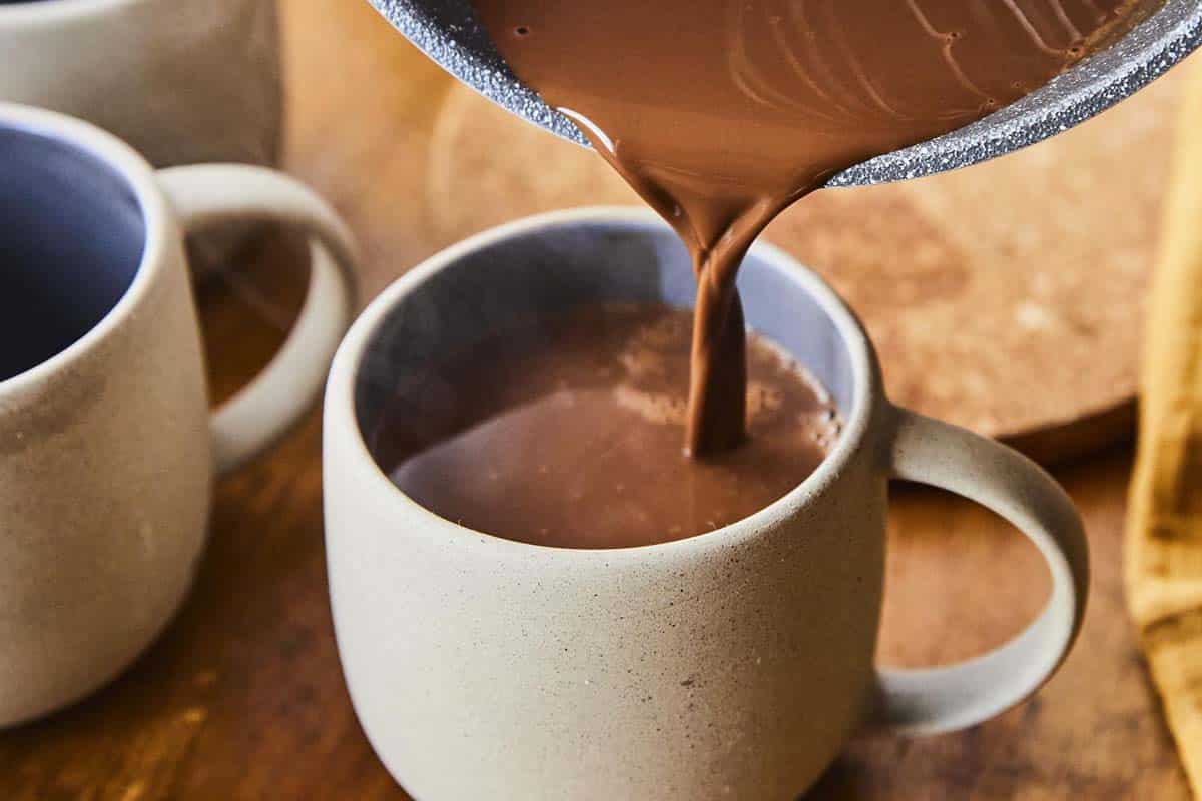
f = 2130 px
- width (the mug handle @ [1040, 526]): 0.04 metres.
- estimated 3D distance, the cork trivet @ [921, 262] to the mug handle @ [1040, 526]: 0.15 metres.
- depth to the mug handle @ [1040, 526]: 0.33 metres.
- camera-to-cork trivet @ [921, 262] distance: 0.47 metres.
